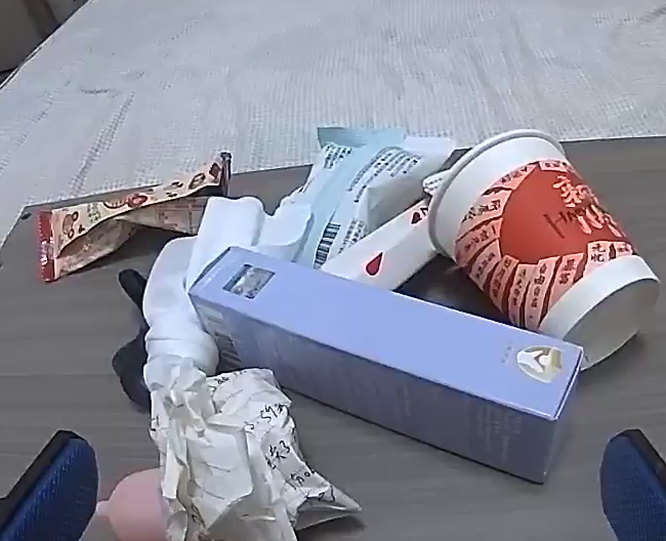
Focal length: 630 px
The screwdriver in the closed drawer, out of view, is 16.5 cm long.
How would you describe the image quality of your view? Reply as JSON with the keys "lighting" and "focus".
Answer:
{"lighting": "indoor, adequate", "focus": "slightly soft"}
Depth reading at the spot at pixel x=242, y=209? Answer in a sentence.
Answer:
The z-distance from the camera to the spot at pixel x=242, y=209 is 12.1 inches.
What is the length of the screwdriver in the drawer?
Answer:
16.5 cm
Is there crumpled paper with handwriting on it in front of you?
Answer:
Yes, there is a crumpled piece of paper with handwriting near the bottom of the view.
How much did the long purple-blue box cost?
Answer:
I can't tell what the box cost from this view.
